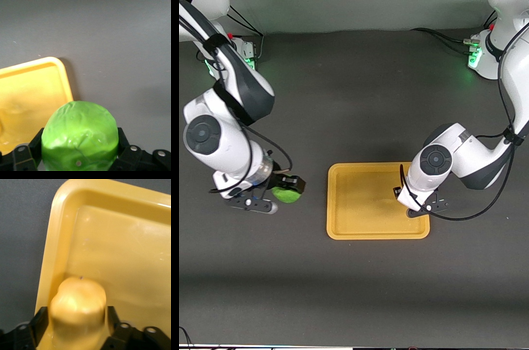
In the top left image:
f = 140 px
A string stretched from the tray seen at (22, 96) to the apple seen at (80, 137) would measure 36.3 centimeters.
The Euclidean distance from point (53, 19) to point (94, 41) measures 12.2 centimeters.
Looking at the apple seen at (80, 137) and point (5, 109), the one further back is point (5, 109).
